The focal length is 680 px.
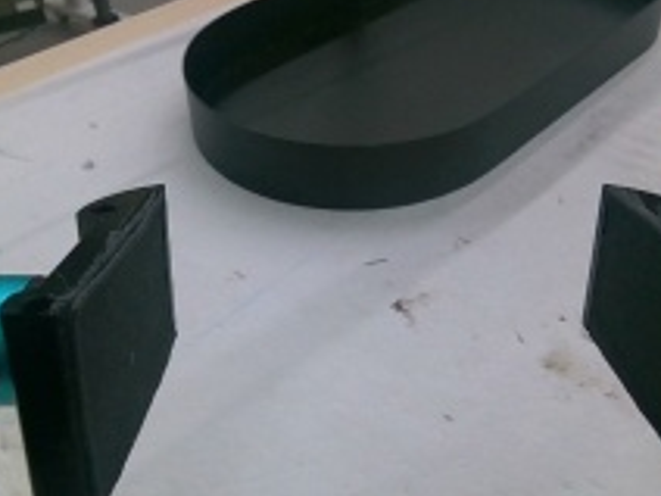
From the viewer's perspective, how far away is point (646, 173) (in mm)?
275

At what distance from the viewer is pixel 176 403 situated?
20.0cm

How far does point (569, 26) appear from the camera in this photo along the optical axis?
379mm

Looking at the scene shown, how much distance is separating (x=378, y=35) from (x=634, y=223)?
0.995 feet

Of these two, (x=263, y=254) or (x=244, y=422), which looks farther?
(x=263, y=254)

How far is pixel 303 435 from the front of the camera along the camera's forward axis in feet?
0.63

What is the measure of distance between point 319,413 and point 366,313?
1.61 inches

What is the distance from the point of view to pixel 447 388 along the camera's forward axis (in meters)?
0.20

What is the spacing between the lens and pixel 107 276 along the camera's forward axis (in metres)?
0.08

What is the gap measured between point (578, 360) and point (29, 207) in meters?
0.21

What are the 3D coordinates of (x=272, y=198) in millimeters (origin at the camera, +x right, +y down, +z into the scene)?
(-23, -20, 270)

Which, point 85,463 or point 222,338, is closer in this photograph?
point 85,463

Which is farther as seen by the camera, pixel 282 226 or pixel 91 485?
pixel 282 226

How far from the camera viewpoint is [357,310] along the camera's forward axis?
226 millimetres

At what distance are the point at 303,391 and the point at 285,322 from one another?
28 mm

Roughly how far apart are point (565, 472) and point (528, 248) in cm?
8.8

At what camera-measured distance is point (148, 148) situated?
0.30 metres

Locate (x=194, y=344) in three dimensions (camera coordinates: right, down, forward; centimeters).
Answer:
(-4.3, 3.1, 21.7)

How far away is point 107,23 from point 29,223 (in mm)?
1040

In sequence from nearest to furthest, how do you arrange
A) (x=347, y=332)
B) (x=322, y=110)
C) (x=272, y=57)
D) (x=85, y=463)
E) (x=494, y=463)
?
(x=85, y=463) < (x=494, y=463) < (x=347, y=332) < (x=322, y=110) < (x=272, y=57)

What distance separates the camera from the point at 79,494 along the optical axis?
0.08m

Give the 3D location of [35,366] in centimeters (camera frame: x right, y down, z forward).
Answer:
(-3.3, 1.3, 7.6)

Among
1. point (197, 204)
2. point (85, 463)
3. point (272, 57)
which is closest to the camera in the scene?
point (85, 463)
